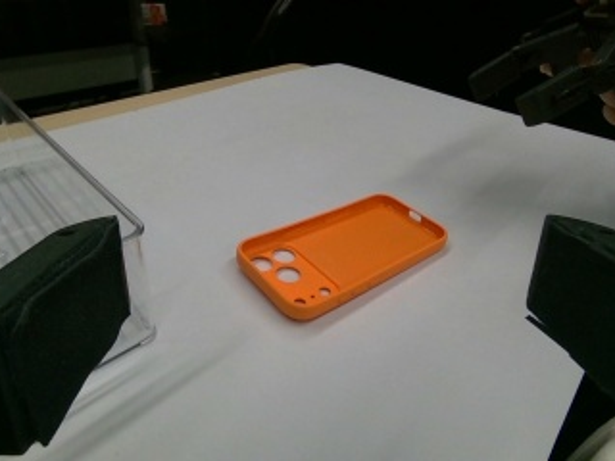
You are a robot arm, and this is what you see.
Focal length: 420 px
[request] How much distance lies between the spot at pixel 569,31 and the orange phone case at 341,252, point to point? Answer in centimetres. Format: JSON
[reply] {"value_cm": 24.3}
[request] Is the orange phone case at 341,252 less than 50cm from the camera? Format: JSON
[reply] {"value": true}
[request] distance camera the spot at pixel 612,48
Answer in centimetres. Format: JSON
[reply] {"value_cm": 26.8}
[request] Tell me the distance from the camera to the spot at pixel 569,31. Answer in centimetres. Format: JSON
[reply] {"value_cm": 31.9}
[request] Camera-to-spot at pixel 125,93 range? Answer in centimetres. Format: JSON
[reply] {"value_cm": 175.1}
[request] Work out which of the spot at pixel 279,394 and the spot at pixel 502,219 is closer to the camera. Format: JSON
[reply] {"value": "spot at pixel 279,394"}
[request] What's the length of the vector from the spot at pixel 612,48 to the spot at pixel 502,219? Answer in centimetres. Format: JSON
[reply] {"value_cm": 15.1}
